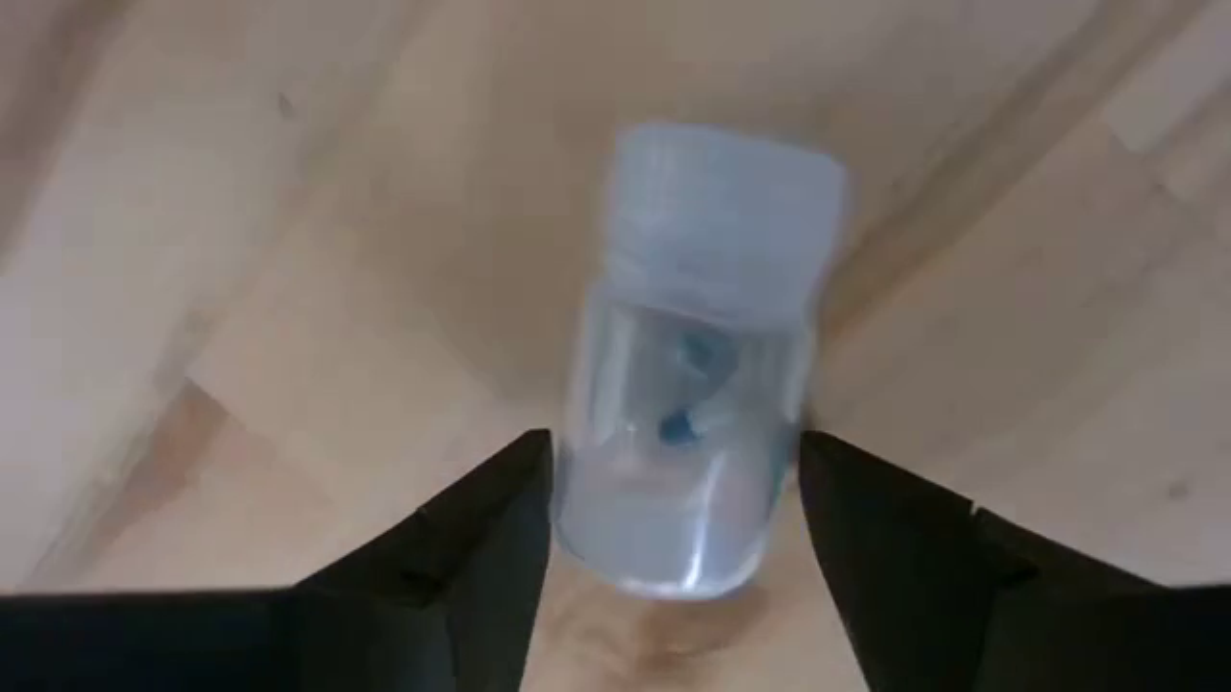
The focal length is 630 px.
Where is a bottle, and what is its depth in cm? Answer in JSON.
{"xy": [724, 198], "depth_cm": 9.8}
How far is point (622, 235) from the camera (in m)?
0.103
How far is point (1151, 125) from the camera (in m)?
0.092
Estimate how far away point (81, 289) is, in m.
0.133
